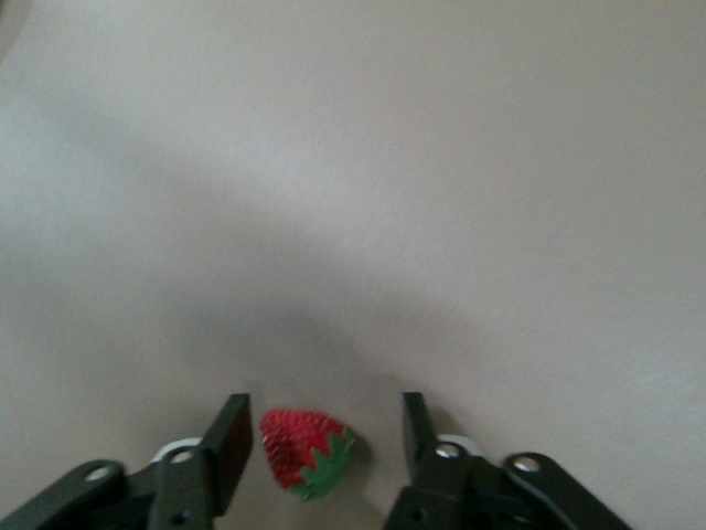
If the end effector should aim straight at the strawberry, what in-plane move is needed?
Left 0.8 cm, down 0.7 cm
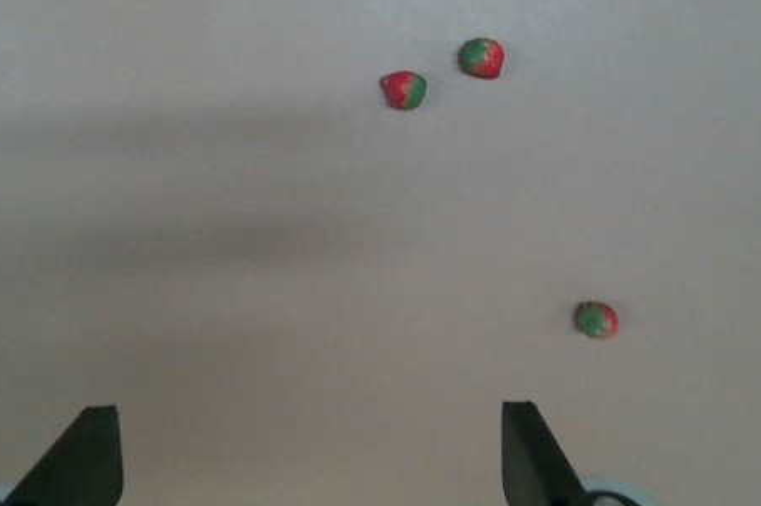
If the end effector should aim straight at the small greenish-red strawberry near (404, 89), what in-plane move is needed?
Right 5.4 cm, up 8.7 cm
